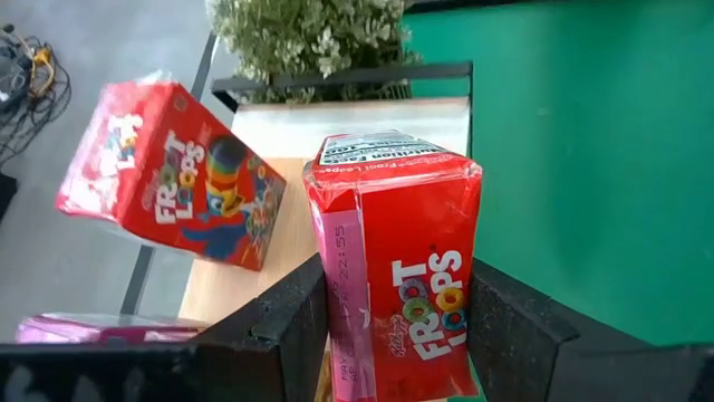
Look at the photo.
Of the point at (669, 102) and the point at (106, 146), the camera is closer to the point at (106, 146).
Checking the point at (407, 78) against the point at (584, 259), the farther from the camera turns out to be the point at (584, 259).
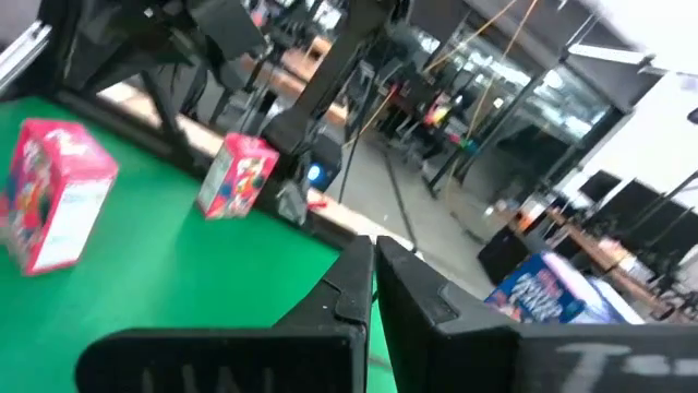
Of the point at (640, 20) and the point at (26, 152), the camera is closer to the point at (26, 152).
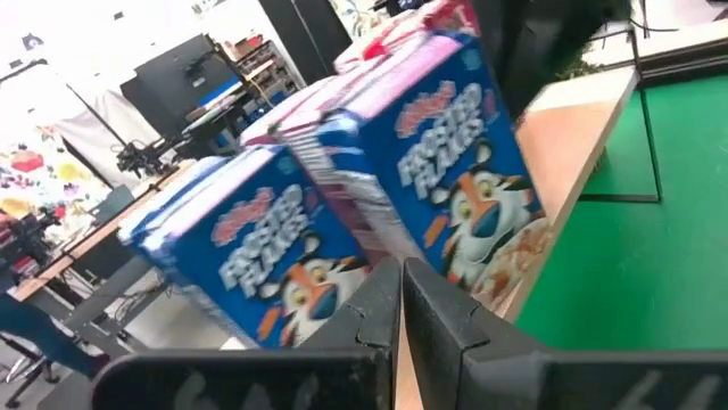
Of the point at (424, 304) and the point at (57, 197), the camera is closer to the point at (424, 304).
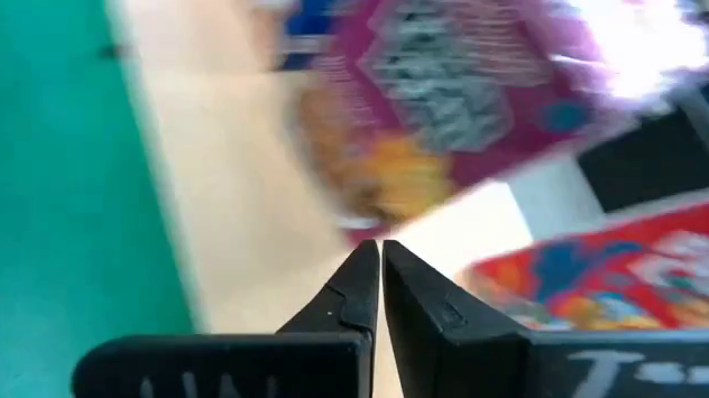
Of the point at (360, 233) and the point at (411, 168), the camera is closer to the point at (411, 168).
